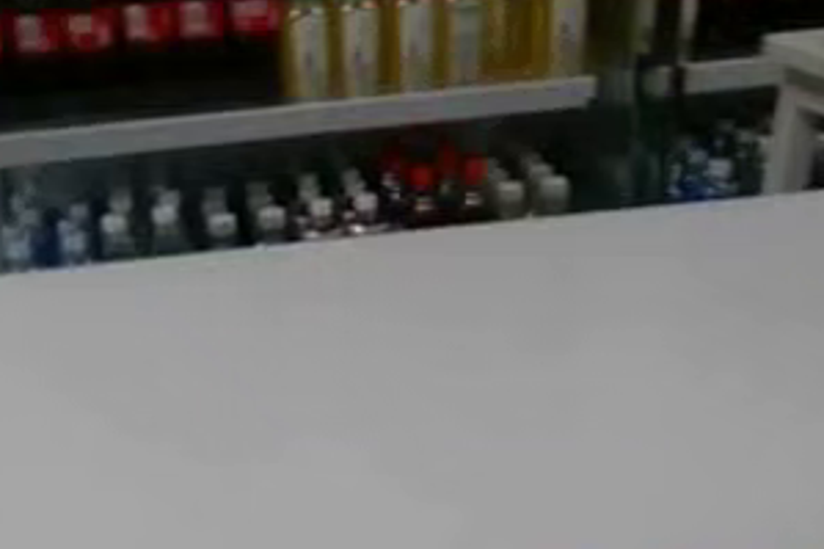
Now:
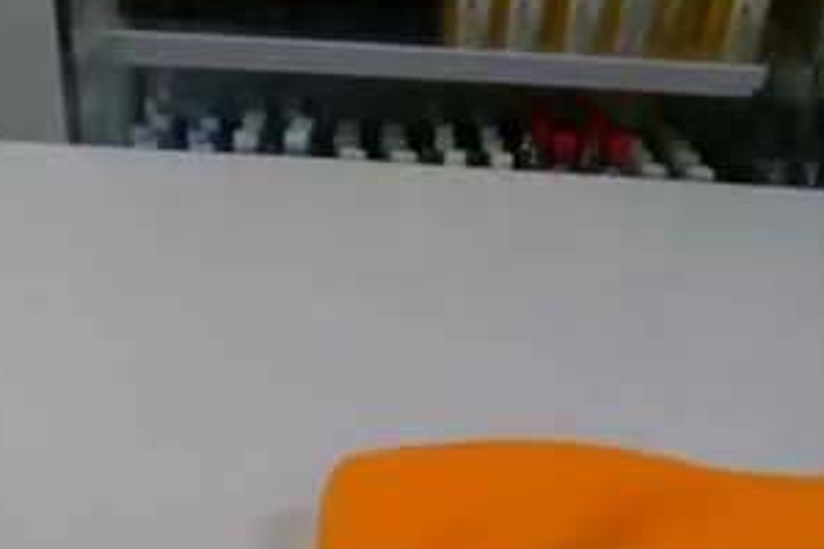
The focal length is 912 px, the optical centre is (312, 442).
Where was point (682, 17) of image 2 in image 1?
[508, 43]
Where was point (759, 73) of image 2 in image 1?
[588, 82]
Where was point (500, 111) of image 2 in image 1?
[356, 154]
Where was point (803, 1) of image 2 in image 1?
[611, 11]
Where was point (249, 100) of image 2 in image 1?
[114, 182]
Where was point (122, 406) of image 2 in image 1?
out of view
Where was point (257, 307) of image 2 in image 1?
[124, 427]
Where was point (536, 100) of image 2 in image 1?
[388, 138]
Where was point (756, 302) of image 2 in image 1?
[591, 335]
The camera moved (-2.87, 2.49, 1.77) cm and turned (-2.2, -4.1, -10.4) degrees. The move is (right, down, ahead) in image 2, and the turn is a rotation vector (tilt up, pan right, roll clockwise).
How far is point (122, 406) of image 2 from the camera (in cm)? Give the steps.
Same point in image 1: out of view, so can't triangulate
Depth by eye ≈ 34.7 cm
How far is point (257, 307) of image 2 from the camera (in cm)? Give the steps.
Same point in image 1: (124, 427)
Lens distortion: small
Without the rotation = (124, 427) rotated by (2.2, 4.1, 10.4) degrees = (199, 365)
Disparity in x = 199 - 257 = -58 px
Pixels from centre = 199 - 312 = -113 px
Depth = (focal length · move right - pixels from centre · move ahead) / disparity = (912 · (-2.87) - (-113) · 1.77) / (-58) = (-2617.44 - (-200.01)) / (-58) = -2417.43 / (-58) = 41.7 cm
